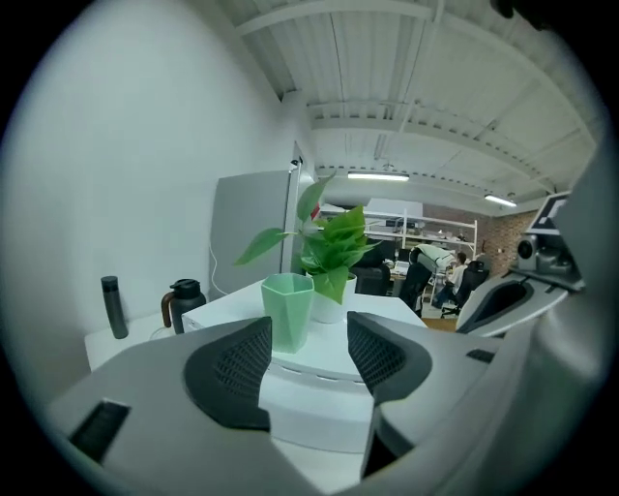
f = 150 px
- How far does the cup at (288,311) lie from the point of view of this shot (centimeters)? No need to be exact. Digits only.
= 15
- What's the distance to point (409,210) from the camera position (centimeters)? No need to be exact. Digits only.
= 359
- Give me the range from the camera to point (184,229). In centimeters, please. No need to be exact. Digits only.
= 63
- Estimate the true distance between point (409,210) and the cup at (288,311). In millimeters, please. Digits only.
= 4524
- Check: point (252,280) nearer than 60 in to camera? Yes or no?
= yes
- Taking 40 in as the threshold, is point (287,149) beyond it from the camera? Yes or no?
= yes
